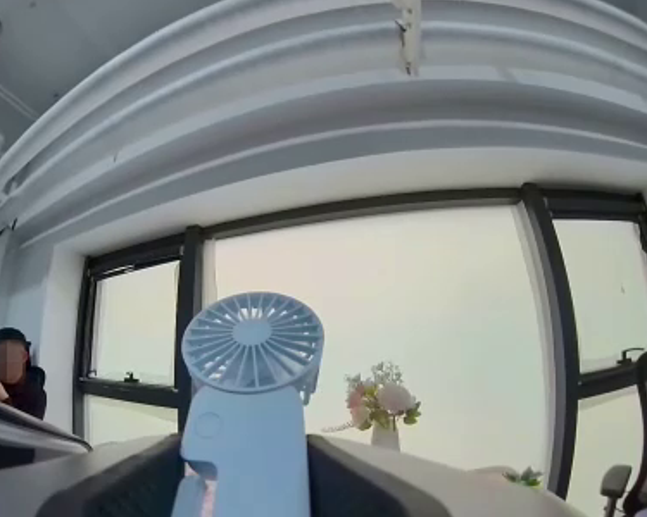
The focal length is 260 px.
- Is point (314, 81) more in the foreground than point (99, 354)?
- Yep
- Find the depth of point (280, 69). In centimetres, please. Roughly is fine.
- 83 cm
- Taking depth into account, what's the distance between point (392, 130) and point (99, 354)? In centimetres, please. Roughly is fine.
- 204 cm
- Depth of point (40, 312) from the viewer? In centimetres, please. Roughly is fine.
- 97 cm
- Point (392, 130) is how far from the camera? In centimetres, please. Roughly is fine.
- 104 cm
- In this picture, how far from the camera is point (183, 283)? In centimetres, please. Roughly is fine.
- 119 cm
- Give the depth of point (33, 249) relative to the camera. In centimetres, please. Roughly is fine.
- 120 cm
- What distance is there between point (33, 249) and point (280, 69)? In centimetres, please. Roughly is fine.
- 207 cm
